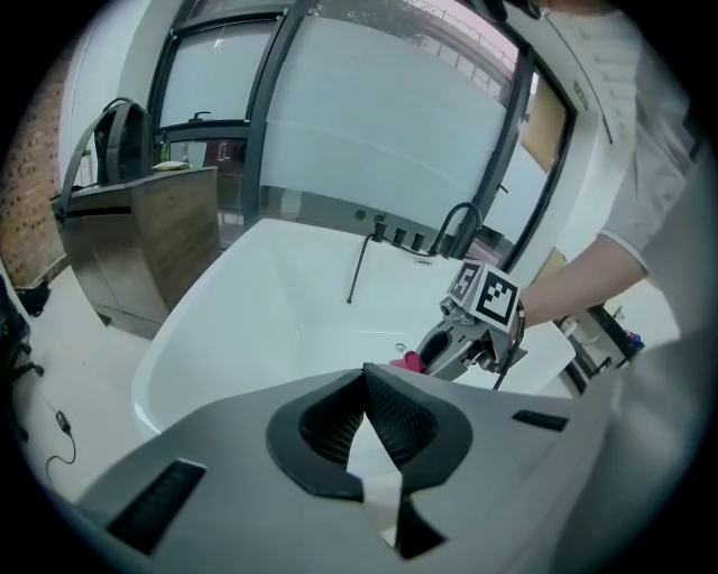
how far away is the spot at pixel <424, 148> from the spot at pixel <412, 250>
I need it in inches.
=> 30.4
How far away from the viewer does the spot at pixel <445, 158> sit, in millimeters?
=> 921
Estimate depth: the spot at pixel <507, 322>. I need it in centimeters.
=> 16.1
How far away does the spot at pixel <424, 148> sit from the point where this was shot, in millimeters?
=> 871
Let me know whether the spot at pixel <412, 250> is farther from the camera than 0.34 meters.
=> Yes.
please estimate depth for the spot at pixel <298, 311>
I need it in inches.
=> 28.6
